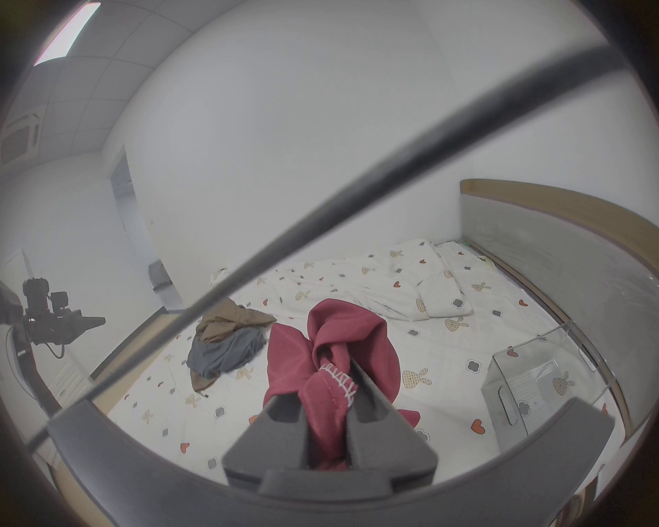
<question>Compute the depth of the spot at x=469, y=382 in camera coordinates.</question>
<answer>Roughly 350mm</answer>
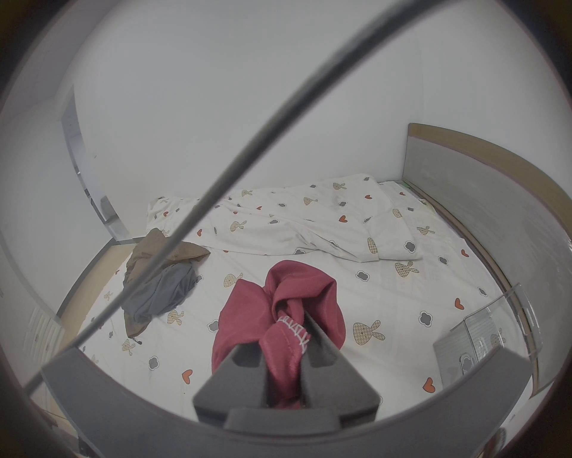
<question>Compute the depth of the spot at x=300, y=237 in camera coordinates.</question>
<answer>Roughly 578mm</answer>
